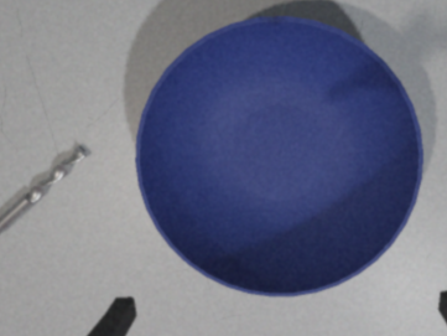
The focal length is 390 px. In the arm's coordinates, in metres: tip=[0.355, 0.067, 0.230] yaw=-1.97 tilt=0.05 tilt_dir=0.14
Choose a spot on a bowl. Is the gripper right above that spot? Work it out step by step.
Bowl: at (279, 156)
Where the gripper would land: (289, 164)
Offset right in the picture ≈ -0.008 m
Offset up in the picture ≈ 0.006 m
Picture right, in the arm's axes = (cos(yaw), sin(yaw)) = (cos(-1.97), sin(-1.97)) = (-0.389, -0.921)
Picture up, in the arm's axes = (-sin(yaw), cos(yaw)) = (0.921, -0.389)
Move = offset right · picture right + offset up · picture up = -0.008 · (-0.389, -0.921) + 0.006 · (0.921, -0.389) = (0.009, 0.005) m
New position = tip + move = (0.355, 0.067) + (0.009, 0.005) = (0.364, 0.072) m
Distance to move = √(0.009² + 0.005²) = 0.010 m
Lined up (within 0.02 m)? 0.010 < 0.02, so yes
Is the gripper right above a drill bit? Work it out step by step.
Drill bit: at (33, 195)
Where the gripper would land: (289, 164)
Offset right in the picture ≈ -0.205 m
Offset up in the picture ≈ -0.020 m
Picture right, in the arm's axes = (cos(yaw), sin(yaw)) = (cos(-1.97), sin(-1.97)) = (-0.389, -0.921)
Picture up, in the arm's axes = (-sin(yaw), cos(yaw)) = (0.921, -0.389)
Move = offset right · picture right + offset up · picture up = -0.205 · (-0.389, -0.921) + (-0.020) · (0.921, -0.389) = (0.061, 0.197) m
New position = tip + move = (0.355, 0.067) + (0.061, 0.197) = (0.416, 0.264) m
Distance to move = √(0.061² + 0.197²) = 0.206 m
Lined up (within 0.02 m)? 0.206 ≥ 0.02, so no
